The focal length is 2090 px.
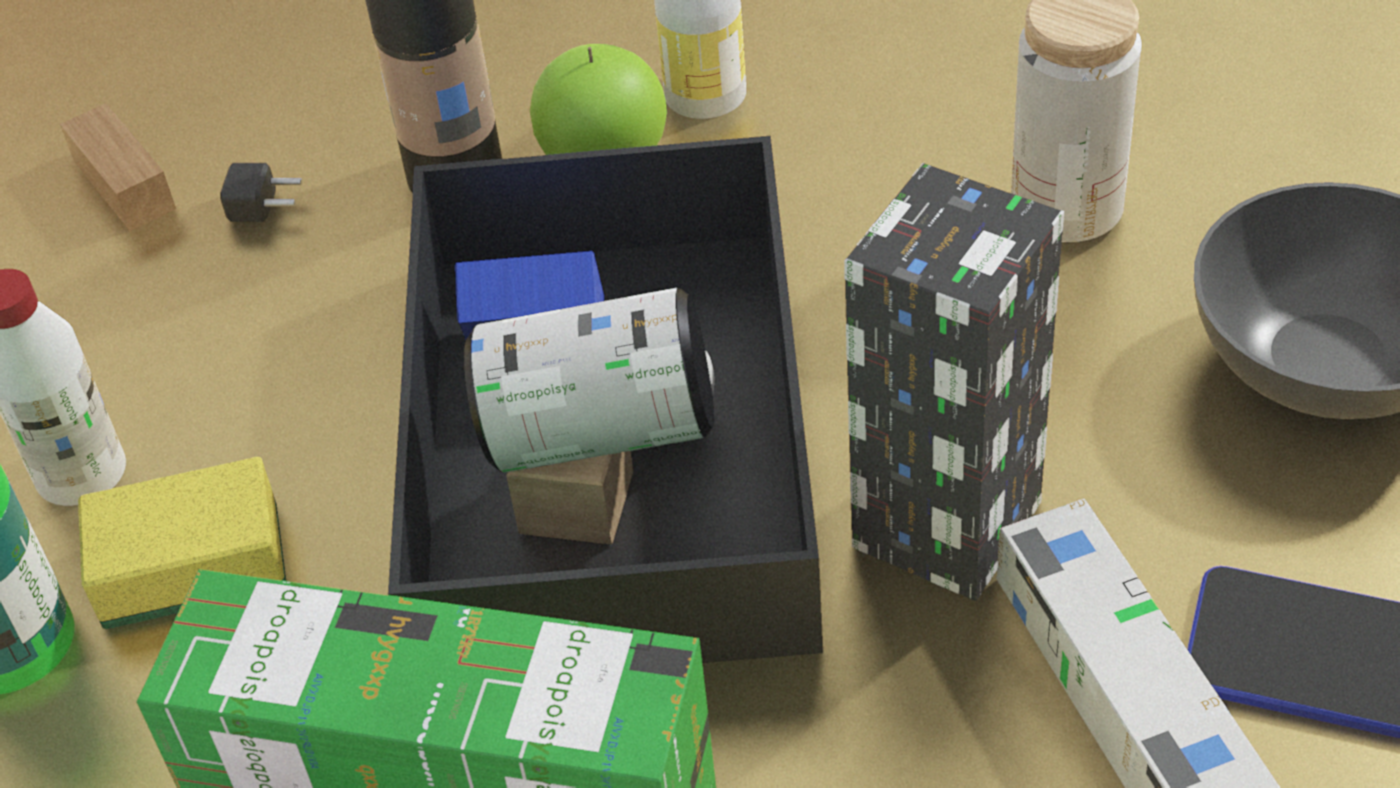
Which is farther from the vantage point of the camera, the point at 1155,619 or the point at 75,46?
the point at 75,46

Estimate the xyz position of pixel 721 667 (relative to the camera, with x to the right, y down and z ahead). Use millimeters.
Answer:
(10, 133, 1017)

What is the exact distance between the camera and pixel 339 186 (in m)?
1.278

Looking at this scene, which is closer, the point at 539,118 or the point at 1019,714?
the point at 1019,714

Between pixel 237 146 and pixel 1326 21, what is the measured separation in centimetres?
68.9

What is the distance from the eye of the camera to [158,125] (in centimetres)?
133.0

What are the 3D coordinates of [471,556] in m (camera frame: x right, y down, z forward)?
(-0.117, 0.083, 1.071)

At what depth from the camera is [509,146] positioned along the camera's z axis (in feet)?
4.238

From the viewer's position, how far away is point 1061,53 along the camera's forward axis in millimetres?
1100

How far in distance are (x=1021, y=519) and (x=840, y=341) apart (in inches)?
6.51

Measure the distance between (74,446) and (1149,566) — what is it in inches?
21.81

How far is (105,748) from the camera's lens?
101.0 centimetres

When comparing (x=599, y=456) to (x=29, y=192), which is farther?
(x=29, y=192)

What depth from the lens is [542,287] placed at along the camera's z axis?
111.0cm

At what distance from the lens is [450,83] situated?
3.913 feet

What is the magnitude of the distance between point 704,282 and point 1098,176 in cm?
22.8

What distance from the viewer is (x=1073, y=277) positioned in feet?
3.874
